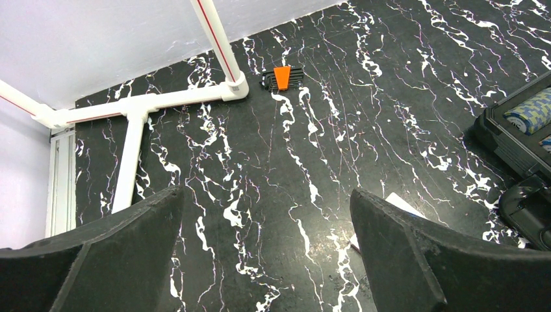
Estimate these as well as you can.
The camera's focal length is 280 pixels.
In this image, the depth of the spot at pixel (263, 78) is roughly 514 mm.
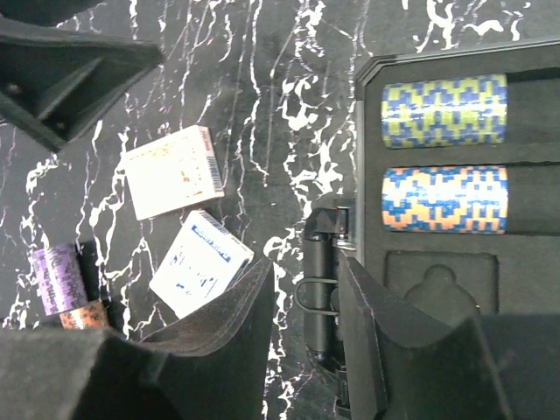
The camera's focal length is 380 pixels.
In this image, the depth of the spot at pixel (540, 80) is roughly 211 mm.
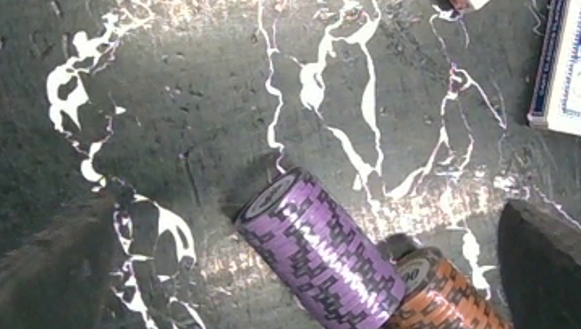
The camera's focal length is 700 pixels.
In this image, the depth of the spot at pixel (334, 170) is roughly 322 mm.
